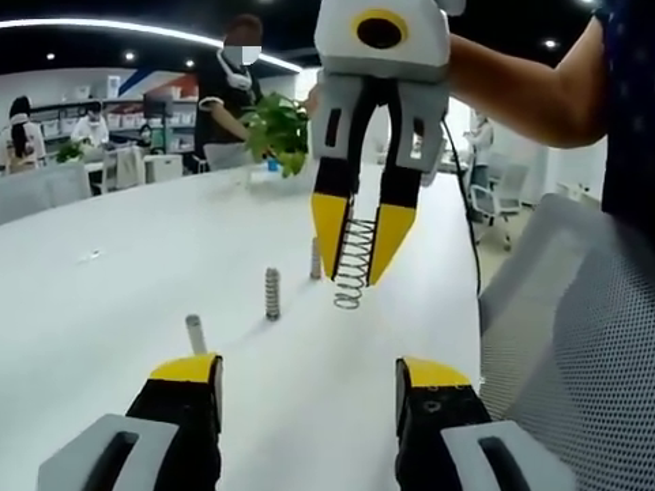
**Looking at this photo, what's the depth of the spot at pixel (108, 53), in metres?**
It's 2.871 metres away.

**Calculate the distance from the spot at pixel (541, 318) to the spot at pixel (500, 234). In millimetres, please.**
3357 millimetres

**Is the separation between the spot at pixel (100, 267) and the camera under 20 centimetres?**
no

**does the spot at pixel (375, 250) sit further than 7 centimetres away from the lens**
yes

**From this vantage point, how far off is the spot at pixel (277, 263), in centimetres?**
Around 42.5 centimetres.

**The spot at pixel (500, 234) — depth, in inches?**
Looks like 119.0 inches.

